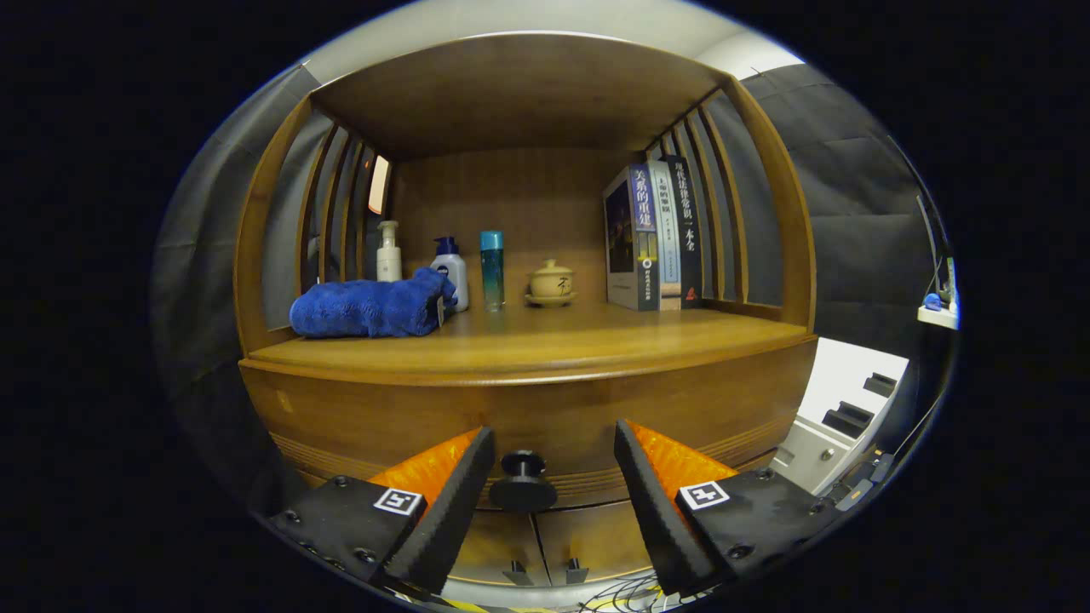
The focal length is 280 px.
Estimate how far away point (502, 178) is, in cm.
46.9
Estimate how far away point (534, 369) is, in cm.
16.2
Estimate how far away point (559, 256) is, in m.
0.509
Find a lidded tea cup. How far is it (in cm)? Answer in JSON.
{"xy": [551, 283], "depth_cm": 43.2}
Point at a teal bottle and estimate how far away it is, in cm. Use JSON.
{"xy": [491, 269], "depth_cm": 42.9}
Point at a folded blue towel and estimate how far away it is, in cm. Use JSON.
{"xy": [370, 308], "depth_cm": 21.7}
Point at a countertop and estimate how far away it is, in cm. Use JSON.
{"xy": [545, 345], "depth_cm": 20.5}
